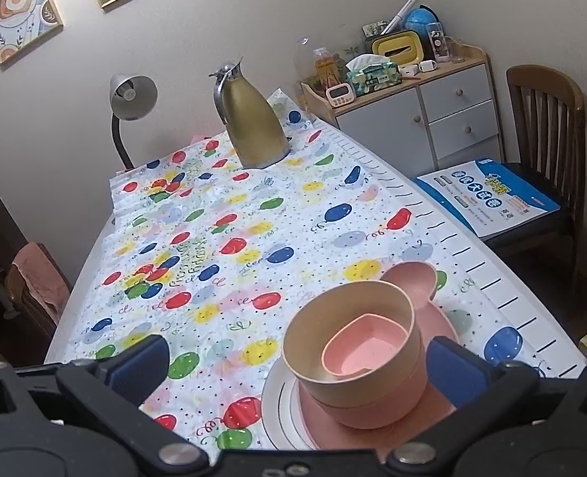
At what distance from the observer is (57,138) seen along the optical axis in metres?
1.248

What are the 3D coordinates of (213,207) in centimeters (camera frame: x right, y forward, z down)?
(-18.8, 92.3, -7.3)

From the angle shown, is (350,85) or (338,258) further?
(350,85)

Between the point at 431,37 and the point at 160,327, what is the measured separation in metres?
1.244

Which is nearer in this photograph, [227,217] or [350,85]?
[227,217]

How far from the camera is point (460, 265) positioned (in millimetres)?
466

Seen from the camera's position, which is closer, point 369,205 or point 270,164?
point 369,205

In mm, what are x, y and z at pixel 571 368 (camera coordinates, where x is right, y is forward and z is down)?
(258, 290, 120)

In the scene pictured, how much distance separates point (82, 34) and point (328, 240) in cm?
117.0

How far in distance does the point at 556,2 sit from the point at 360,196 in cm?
75.3

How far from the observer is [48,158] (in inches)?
49.94

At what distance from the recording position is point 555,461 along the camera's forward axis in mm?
46

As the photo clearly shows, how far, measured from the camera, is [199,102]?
1.324 metres

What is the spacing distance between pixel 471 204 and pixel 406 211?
0.541 m

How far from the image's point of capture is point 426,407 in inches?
11.83

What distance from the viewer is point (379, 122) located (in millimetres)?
1151

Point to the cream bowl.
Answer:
(308, 364)

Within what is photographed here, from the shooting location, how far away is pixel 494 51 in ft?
3.534
